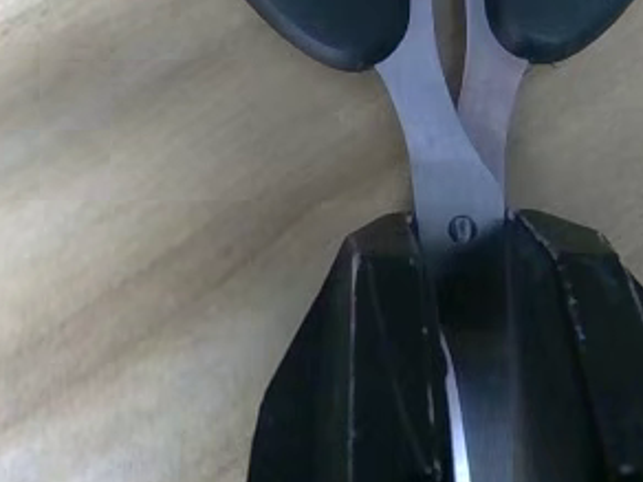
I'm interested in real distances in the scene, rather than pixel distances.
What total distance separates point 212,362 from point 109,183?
26 millimetres

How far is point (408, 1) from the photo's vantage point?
104 mm

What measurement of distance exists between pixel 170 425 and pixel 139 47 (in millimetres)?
47

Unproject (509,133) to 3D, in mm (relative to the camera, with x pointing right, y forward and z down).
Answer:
(24, 110, -14)

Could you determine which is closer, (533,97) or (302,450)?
(302,450)

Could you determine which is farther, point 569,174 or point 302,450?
point 569,174

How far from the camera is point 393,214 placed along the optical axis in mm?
105

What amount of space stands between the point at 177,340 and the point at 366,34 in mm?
44

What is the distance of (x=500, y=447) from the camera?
10.1cm

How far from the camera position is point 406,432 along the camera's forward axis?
0.223ft

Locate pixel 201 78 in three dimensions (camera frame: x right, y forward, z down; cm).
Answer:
(-1.5, 11.0, -2.1)

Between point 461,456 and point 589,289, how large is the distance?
0.03m

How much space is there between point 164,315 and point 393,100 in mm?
39

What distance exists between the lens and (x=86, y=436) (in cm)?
11.0

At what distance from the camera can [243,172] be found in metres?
0.11

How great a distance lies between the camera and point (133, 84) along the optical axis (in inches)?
4.35

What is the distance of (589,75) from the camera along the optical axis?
110 millimetres

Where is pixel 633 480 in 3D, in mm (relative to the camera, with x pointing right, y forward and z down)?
(23, 64, 18)

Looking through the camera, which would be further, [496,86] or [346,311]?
[496,86]

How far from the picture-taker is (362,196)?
109 millimetres

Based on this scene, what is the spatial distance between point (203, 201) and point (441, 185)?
0.03 meters
